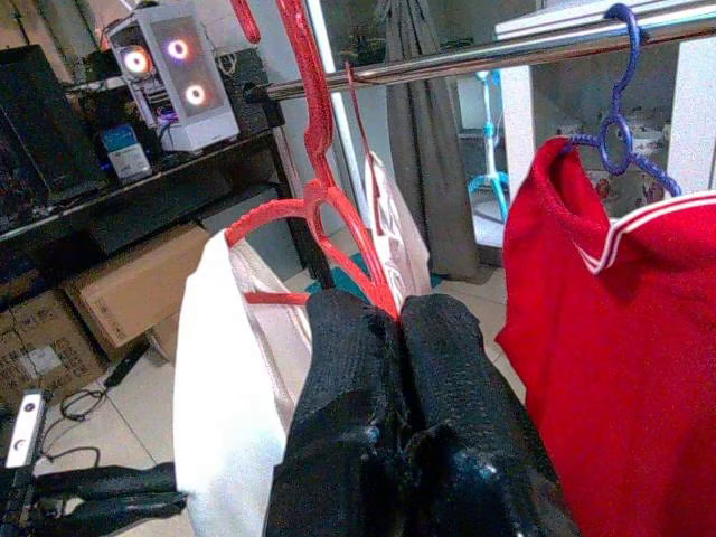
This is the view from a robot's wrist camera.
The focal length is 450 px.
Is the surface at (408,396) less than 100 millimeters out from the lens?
yep

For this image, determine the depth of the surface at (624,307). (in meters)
0.314 meters

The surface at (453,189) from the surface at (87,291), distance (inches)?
44.8 inches

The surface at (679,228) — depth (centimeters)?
24.1 centimeters

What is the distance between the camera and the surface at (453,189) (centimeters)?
130.7 centimeters

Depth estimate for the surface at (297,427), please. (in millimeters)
64 millimeters

